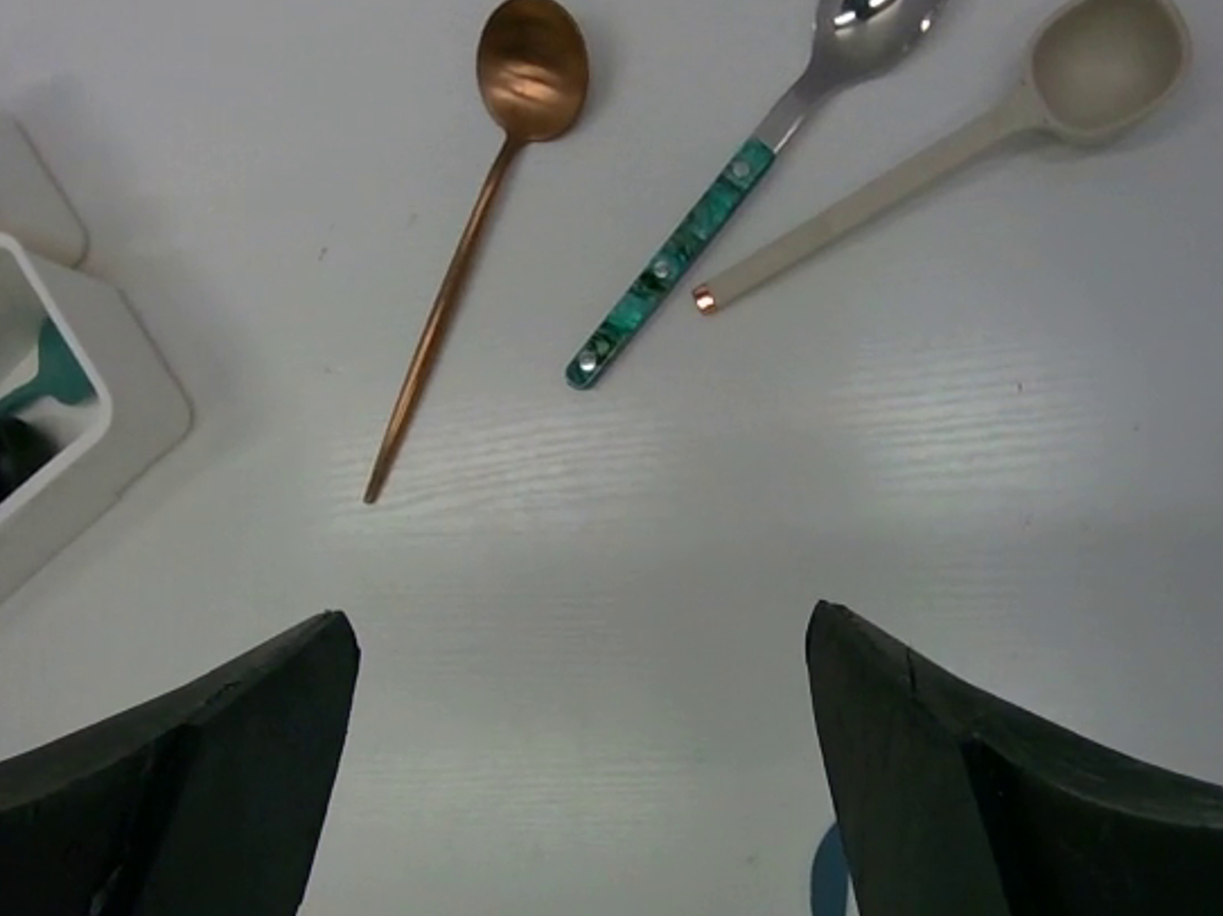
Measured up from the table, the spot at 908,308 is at 0.0 cm.
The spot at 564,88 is 1.6 cm above the table.
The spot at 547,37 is 2.2 cm above the table.
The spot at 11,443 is 3.1 cm above the table.
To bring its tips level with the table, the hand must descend 20.6 cm.
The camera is 34.9 cm above the table.
